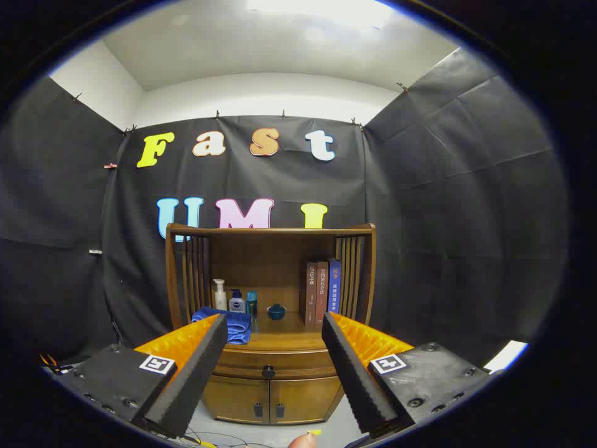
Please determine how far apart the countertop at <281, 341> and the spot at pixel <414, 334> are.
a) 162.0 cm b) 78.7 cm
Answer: b
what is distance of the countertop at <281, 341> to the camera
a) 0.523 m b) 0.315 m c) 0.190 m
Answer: a
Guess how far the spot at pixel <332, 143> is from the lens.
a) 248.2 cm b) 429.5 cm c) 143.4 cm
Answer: c
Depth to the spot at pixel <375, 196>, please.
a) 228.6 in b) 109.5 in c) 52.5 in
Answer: c
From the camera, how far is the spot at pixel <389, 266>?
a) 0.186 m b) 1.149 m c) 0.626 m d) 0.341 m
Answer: b
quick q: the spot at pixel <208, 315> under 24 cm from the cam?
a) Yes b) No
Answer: b
